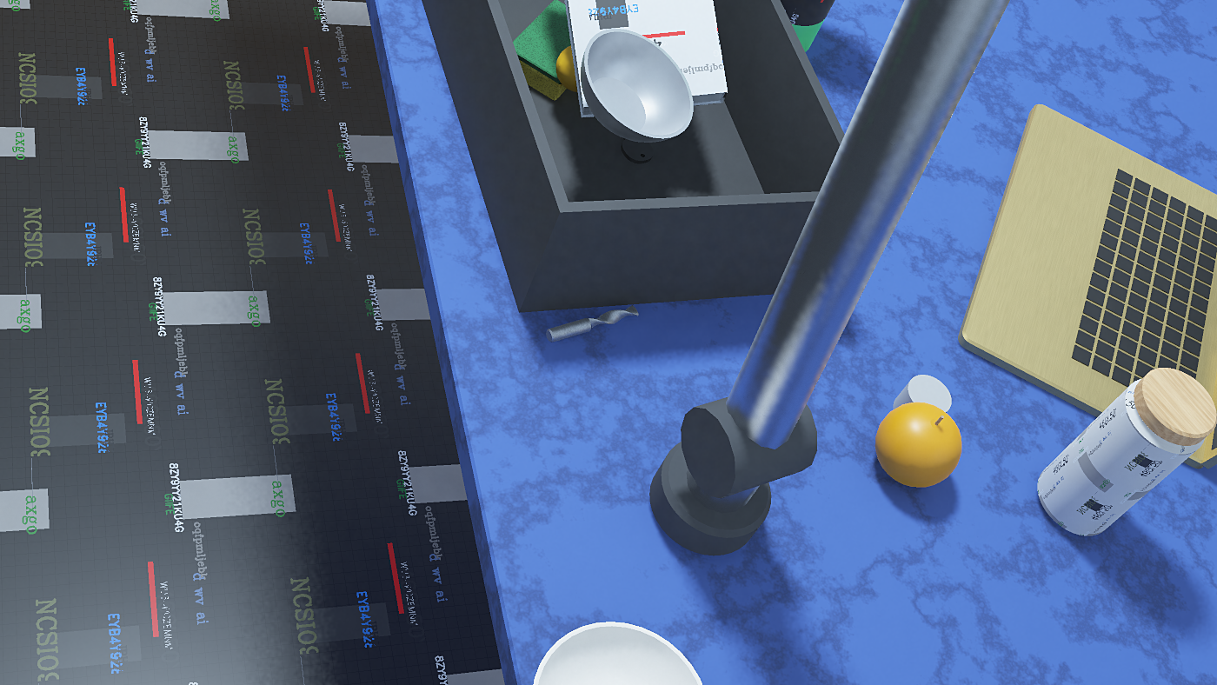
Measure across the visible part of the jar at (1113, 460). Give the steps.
True size ≈ 15.5 cm
Endpoints: (1050, 516), (1200, 385)
Size in the image = √((1200 - 1050)² + (516 - 385)²) = 199 px
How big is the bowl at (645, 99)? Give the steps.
True size ≈ 9.9 cm
Endpoints: (588, 42), (679, 133)
Size in the image = √((679 - 588)² + (133 - 42)²) = 129 px
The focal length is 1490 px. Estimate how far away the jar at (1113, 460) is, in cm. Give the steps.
Distance = focal length · true size / size in the image = 1490 · 15.5 / 199 = 116.1 cm
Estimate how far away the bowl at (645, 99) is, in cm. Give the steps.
Distance = focal length · true size / size in the image = 1490 · 9.9 / 129 = 114.3 cm
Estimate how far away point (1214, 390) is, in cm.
128.7
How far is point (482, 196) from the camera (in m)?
1.190
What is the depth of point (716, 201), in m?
1.092
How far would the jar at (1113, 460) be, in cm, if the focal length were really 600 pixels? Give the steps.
Distance = focal length · true size / size in the image = 600 · 15.5 / 199 = 46.7 cm
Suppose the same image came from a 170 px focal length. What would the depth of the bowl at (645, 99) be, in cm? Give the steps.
Distance = focal length · true size / size in the image = 170 · 9.9 / 129 = 13.0 cm
